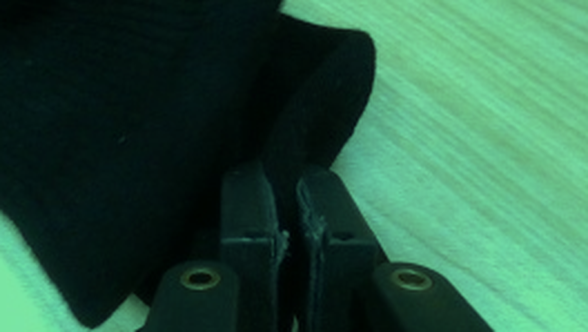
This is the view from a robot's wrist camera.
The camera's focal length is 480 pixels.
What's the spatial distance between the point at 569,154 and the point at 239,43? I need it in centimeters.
9.0
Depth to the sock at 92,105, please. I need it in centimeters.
9.8
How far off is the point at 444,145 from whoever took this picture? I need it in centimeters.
12.9
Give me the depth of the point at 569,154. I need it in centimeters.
13.2
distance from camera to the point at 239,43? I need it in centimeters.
9.7
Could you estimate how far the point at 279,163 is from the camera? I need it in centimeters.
9.6
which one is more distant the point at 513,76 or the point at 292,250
point at 513,76
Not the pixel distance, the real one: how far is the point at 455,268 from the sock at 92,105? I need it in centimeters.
8.9
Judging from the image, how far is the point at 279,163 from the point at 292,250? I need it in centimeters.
1.8
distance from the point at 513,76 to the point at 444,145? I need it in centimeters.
3.0
